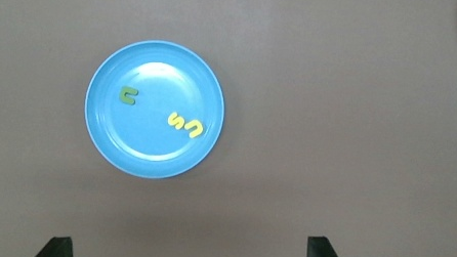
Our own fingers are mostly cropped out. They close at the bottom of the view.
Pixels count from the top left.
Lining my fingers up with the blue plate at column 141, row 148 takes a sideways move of 10 cm to the left.
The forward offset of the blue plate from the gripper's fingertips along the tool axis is 42 cm.
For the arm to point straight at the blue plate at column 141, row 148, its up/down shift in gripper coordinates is 5 cm down.
